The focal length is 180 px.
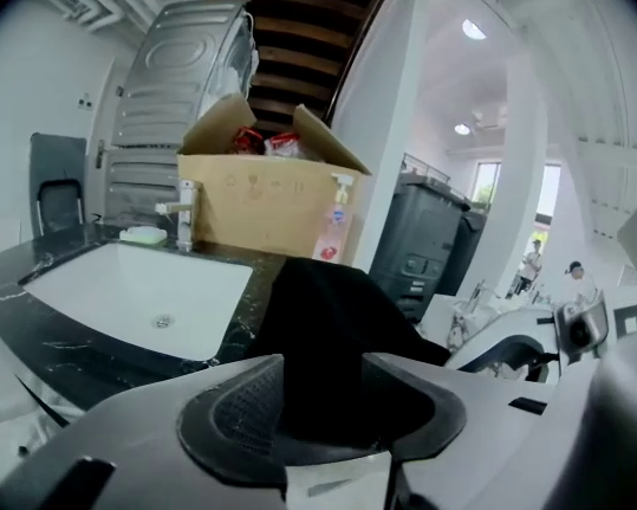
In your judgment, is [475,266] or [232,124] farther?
[475,266]

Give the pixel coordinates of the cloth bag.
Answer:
[332,320]

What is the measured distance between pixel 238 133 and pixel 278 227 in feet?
1.773

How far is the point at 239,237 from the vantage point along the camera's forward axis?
19.81 inches

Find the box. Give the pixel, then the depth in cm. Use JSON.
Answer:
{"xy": [254, 208], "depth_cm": 47.2}

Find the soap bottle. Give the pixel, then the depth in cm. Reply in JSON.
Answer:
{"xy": [336, 221], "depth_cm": 45.4}

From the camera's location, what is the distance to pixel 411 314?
1.090 metres

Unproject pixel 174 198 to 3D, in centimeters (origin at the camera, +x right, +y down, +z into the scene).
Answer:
(-61.4, -25.2, 63.4)

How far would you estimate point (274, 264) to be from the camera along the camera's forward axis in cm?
44.7

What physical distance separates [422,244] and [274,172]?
0.883 m

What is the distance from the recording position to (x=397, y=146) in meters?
0.683

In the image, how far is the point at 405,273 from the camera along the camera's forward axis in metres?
0.979

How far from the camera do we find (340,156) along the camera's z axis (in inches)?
19.10

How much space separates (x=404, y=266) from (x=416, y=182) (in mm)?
467

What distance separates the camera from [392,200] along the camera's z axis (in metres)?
0.966

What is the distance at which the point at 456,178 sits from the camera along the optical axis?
362.2cm

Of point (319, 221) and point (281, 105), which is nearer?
point (319, 221)

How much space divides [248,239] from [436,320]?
31.48 inches

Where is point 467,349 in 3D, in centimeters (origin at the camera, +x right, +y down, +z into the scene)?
(12.1, 7.5, 10.9)
